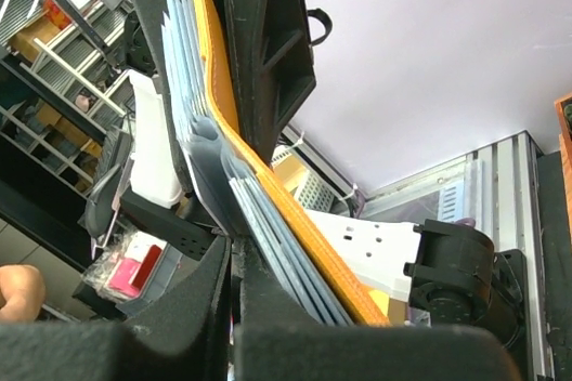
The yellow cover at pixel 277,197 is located 0.049 m from the end effector's fingertips.
